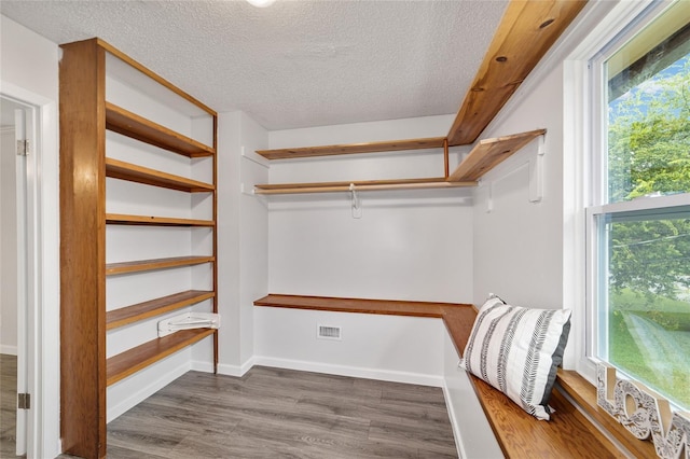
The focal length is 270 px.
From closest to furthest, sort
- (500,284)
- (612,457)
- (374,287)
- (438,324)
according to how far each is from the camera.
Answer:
(612,457) < (500,284) < (438,324) < (374,287)

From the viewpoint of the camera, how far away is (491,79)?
58.5 inches

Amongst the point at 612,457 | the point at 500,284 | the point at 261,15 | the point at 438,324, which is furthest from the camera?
the point at 438,324

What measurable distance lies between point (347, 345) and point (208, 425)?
1202 mm

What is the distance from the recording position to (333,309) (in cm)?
254

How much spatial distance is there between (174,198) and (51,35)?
1.28 metres

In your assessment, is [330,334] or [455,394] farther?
[330,334]

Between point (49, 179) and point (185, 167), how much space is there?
1.13 metres

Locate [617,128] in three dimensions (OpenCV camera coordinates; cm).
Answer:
(99, -37, 100)

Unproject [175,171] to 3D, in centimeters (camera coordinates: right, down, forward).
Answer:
(-157, -53, 253)

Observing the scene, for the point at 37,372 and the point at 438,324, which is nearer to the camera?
the point at 37,372

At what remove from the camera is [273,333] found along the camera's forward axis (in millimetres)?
2719

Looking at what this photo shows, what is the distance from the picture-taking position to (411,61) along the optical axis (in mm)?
1816

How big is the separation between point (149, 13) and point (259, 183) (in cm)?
161

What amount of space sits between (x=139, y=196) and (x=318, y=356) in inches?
81.8

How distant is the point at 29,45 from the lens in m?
1.51

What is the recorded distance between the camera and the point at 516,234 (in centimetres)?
158

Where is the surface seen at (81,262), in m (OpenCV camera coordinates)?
(-1.55, 0.19, 1.61)

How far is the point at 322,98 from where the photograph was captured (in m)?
2.33

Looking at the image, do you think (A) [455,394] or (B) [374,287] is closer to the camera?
(A) [455,394]

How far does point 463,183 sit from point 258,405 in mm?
2453

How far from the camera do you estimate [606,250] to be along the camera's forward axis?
104 centimetres

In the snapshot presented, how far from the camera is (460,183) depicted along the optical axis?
94.0 inches
